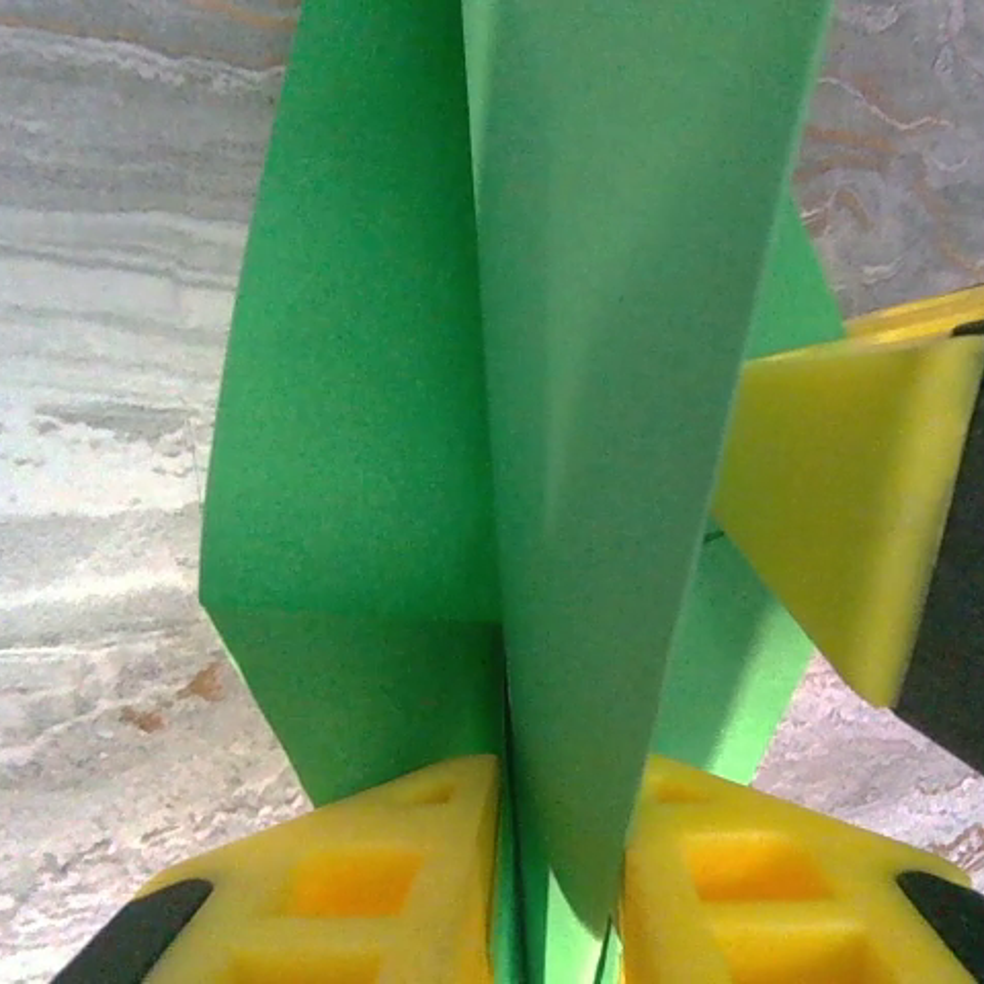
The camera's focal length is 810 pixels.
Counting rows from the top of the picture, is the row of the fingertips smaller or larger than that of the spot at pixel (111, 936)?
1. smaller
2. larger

1.

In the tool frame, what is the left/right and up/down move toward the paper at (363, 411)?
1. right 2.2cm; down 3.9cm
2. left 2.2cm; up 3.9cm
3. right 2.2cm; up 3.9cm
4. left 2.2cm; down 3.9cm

2.

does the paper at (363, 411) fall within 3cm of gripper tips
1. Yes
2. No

2.

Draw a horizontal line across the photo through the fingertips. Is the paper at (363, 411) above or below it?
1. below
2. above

2.

